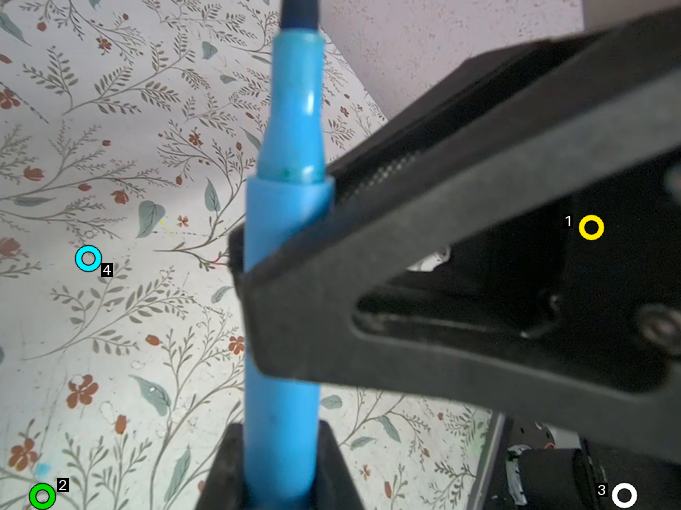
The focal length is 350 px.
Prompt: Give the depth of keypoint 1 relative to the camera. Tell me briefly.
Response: 6.7 cm, roughly.

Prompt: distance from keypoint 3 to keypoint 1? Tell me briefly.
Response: Estimated: 35.8 cm.

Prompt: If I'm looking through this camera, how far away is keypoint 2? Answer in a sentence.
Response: It's 15.8 cm away.

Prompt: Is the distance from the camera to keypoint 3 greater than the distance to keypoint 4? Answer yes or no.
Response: yes

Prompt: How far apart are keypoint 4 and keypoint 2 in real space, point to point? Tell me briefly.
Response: 12.6 cm

